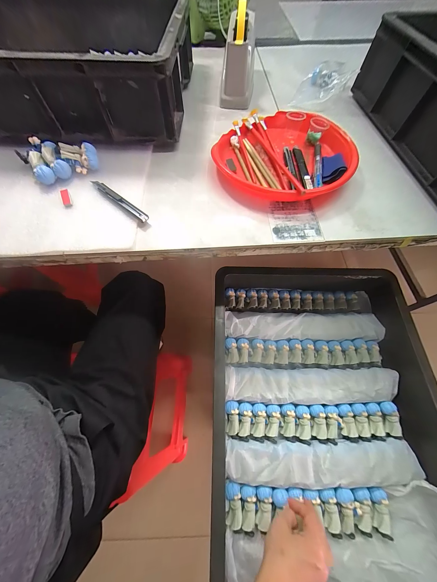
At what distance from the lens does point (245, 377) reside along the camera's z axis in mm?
416

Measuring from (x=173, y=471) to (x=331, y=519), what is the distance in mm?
770

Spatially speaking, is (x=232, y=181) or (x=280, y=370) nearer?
(x=232, y=181)

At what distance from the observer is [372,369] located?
42.6cm

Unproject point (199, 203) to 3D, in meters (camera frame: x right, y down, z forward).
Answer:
(-0.032, -0.150, 0.342)

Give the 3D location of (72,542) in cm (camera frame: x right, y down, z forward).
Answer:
(-19.4, 33.6, 26.7)

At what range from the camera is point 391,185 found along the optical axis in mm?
364

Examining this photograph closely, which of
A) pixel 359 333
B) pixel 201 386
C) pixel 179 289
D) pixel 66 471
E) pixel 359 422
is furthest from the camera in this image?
pixel 201 386

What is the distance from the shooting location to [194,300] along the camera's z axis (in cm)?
81.0

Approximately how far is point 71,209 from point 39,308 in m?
0.380

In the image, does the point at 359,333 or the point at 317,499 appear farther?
the point at 359,333

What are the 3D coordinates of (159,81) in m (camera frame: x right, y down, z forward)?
(-0.090, -0.319, 0.304)

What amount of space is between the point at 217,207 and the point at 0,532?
1.298 feet

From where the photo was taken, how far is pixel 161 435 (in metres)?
0.825

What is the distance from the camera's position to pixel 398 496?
36.4 cm

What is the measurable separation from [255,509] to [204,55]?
113.2cm

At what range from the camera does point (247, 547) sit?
32.9 cm

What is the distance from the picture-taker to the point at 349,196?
0.348m

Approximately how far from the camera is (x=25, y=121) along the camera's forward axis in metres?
0.365

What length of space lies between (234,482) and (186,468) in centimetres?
69.5

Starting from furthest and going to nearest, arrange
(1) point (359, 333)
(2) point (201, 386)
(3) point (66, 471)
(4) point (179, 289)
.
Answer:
(2) point (201, 386)
(4) point (179, 289)
(1) point (359, 333)
(3) point (66, 471)

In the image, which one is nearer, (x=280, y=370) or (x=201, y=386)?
(x=280, y=370)

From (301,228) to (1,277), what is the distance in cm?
102.9
